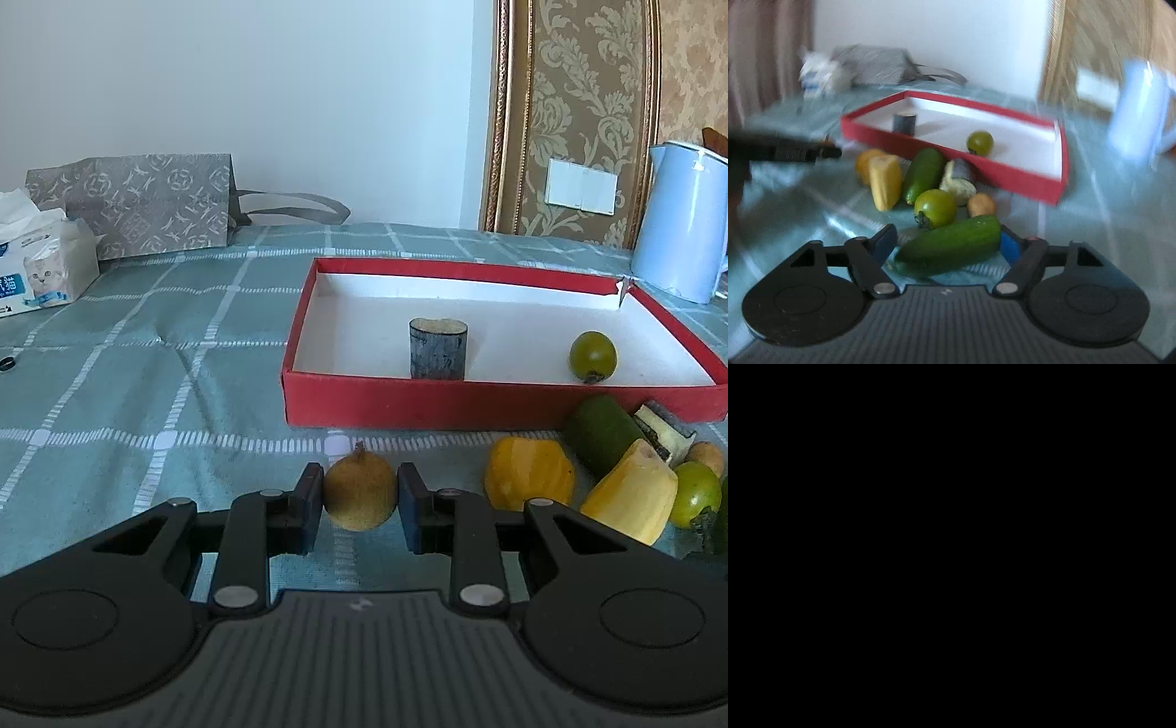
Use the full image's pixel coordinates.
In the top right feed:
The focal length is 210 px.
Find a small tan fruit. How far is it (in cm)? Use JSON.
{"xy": [981, 206], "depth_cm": 17.5}
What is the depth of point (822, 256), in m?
0.07
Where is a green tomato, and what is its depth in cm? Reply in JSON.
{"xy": [935, 208], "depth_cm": 16.1}
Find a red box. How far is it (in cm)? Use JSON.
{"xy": [1008, 174], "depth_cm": 20.6}
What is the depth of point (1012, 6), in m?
0.55
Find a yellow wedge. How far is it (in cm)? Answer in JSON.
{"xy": [885, 182], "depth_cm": 16.6}
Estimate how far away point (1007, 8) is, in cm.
56.1
